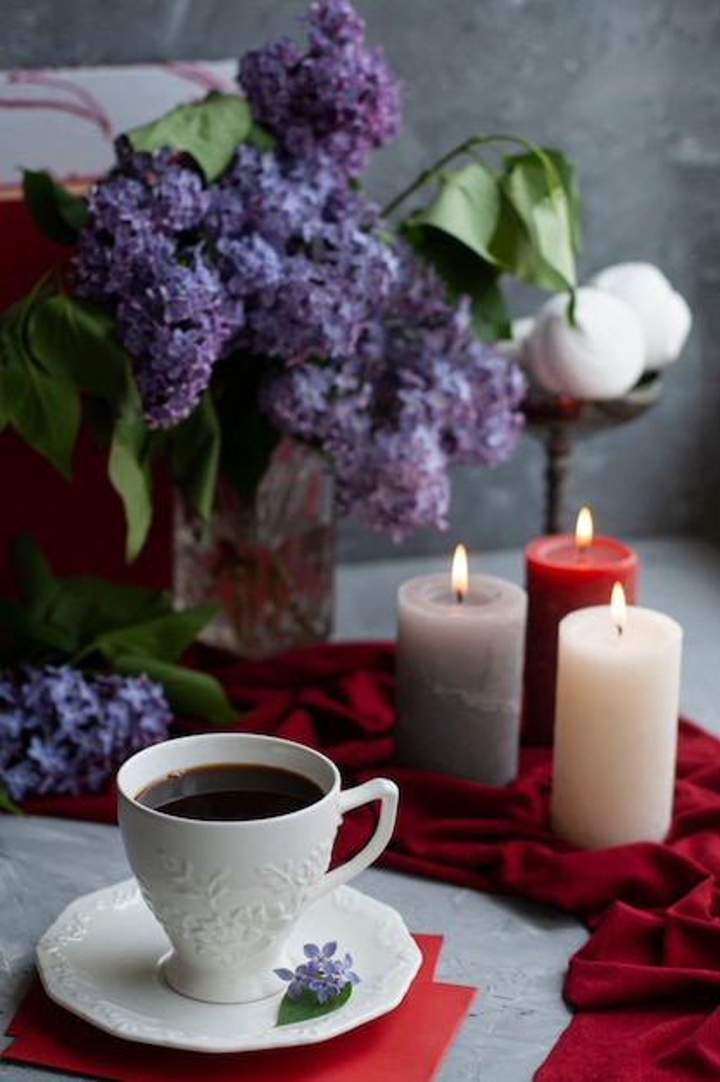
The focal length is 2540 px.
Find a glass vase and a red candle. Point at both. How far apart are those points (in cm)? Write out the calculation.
Glass vase: pixel (263, 557), depth ≈ 140.3 cm
Red candle: pixel (558, 597), depth ≈ 128.2 cm
Gap in the image plane ≈ 15.5 cm
Depth gap = 140.3 - 128.2 = 12.1 cm
Distance = √(gap in the image plane² + depth gap²) = √(15.5² + 12.1²) = 19.7 cm
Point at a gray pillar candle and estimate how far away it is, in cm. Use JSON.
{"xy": [460, 676], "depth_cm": 124.1}
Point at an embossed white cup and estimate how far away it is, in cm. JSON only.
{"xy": [239, 861], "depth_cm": 100.8}
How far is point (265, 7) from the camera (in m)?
1.48
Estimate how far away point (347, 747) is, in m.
1.29
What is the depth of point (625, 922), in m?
1.12
